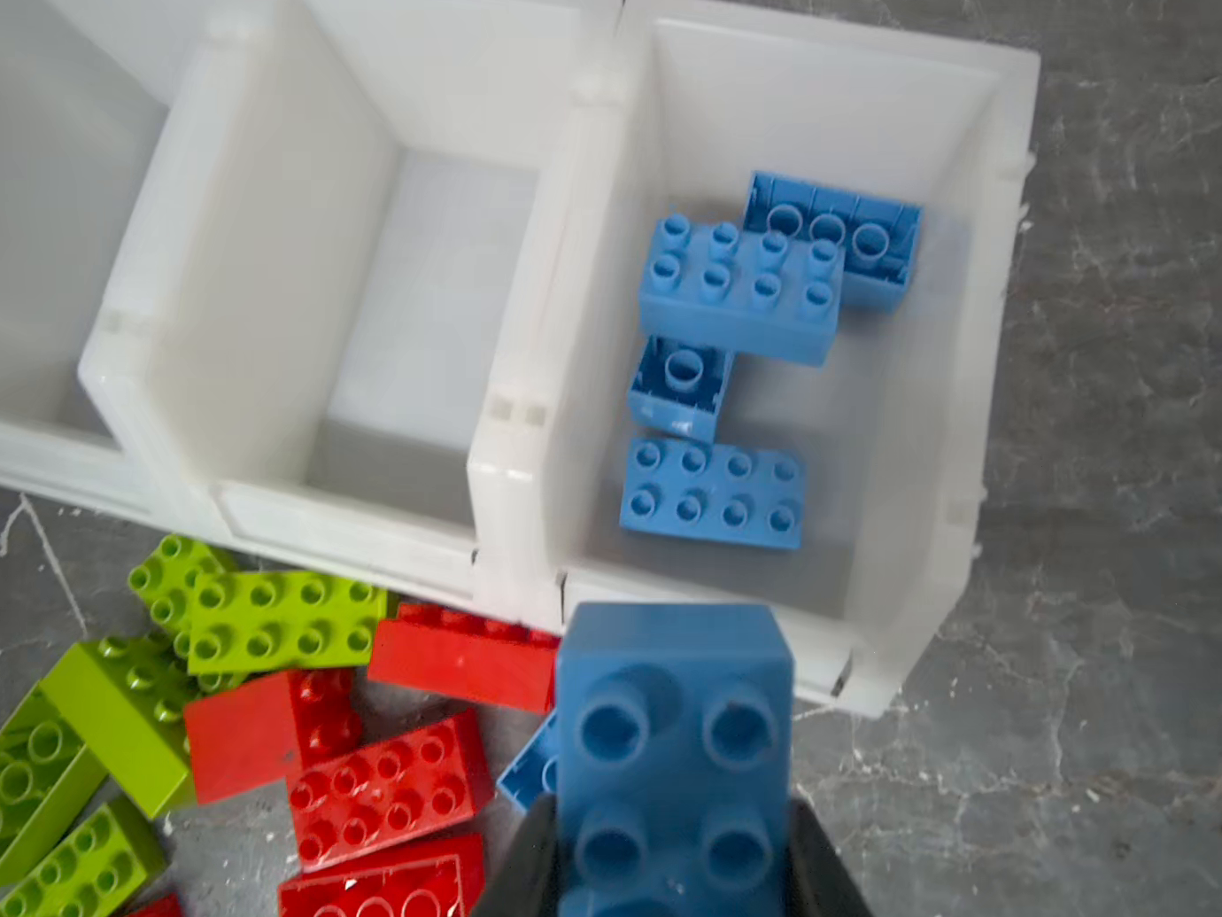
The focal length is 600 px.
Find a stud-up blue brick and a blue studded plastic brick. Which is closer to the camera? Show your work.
Stud-up blue brick: pixel (722, 493), depth: about 20.8 cm
Blue studded plastic brick: pixel (669, 678), depth: about 7.1 cm
Compare the depths: 7.1 < 20.8
Closer: blue studded plastic brick
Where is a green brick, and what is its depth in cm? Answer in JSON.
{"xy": [108, 858], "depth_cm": 22.0}
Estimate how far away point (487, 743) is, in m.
0.224
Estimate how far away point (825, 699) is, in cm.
18.8
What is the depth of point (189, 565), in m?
0.230
